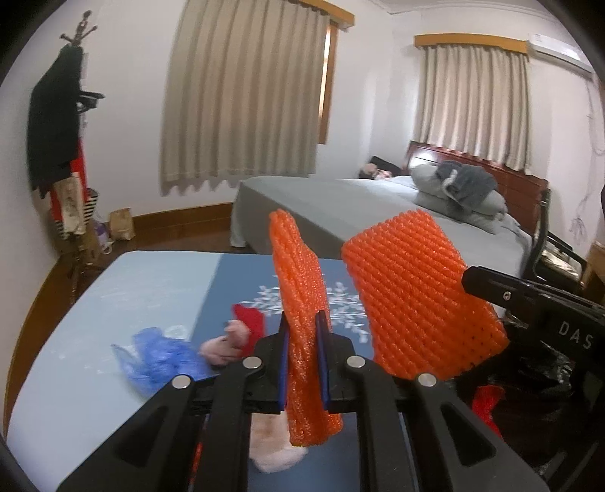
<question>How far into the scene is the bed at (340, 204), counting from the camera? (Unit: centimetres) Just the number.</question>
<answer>114.5</answer>
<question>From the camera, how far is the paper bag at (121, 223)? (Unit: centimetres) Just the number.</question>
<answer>149.2</answer>
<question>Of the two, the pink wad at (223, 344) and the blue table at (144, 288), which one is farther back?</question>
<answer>blue table</answer>
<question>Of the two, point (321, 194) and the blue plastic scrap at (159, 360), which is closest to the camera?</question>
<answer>blue plastic scrap at (159, 360)</answer>
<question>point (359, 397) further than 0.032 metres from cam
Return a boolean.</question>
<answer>true</answer>
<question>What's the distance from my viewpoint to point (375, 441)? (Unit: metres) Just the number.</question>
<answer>0.043</answer>
